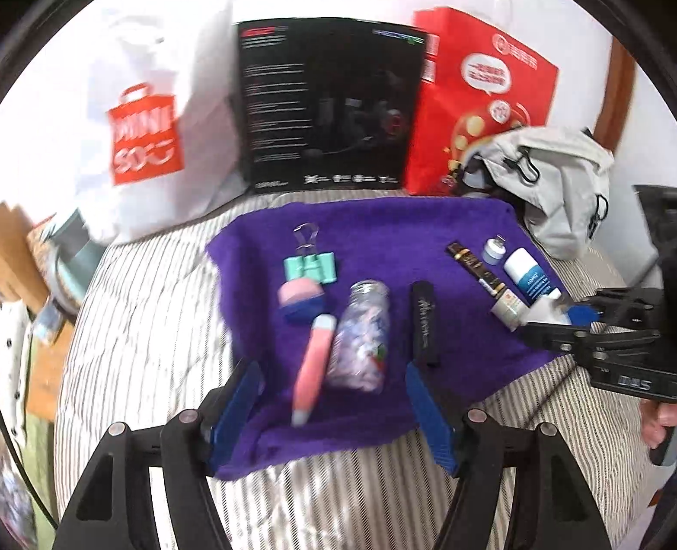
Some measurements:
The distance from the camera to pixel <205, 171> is 25.5 centimetres.
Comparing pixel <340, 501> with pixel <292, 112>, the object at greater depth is pixel <292, 112>.
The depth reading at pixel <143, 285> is 23.3 centimetres.
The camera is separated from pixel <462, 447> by 6.1 centimetres.
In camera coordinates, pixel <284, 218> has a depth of 25.7 centimetres.
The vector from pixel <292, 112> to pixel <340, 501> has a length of 36.5 centimetres.
